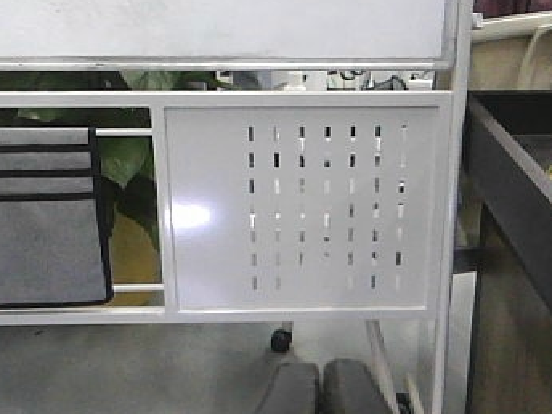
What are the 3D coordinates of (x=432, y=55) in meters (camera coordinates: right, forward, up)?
(0.228, 1.158, 0.222)

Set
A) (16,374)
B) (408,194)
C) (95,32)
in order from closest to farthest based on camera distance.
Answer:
(95,32), (408,194), (16,374)

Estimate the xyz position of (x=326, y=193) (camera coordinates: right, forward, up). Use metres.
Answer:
(0.078, 1.235, 0.021)

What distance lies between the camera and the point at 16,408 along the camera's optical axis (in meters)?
1.758

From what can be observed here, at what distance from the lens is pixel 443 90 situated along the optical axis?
1.159 metres

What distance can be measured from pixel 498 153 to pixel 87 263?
654 millimetres

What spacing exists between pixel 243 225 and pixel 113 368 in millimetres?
804

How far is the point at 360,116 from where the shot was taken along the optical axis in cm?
118.6

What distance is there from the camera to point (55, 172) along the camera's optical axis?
1.208m

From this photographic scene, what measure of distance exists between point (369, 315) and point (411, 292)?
0.256ft

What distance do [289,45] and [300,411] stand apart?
1090 mm

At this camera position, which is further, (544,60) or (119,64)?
(544,60)

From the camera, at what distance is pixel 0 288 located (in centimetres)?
128.3

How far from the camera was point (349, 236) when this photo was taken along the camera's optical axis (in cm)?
126.0

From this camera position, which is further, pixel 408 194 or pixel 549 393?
pixel 408 194

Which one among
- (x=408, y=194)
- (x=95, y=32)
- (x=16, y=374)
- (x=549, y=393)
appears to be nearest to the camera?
(x=549, y=393)

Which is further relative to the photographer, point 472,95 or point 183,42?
point 472,95

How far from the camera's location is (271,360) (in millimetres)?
1909

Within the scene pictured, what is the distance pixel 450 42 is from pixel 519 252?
36.4 centimetres

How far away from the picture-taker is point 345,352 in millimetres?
1923

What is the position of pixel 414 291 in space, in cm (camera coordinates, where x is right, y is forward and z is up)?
(22.7, 129.1, -13.9)

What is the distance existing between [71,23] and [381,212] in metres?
0.536

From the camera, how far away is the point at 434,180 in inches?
48.09
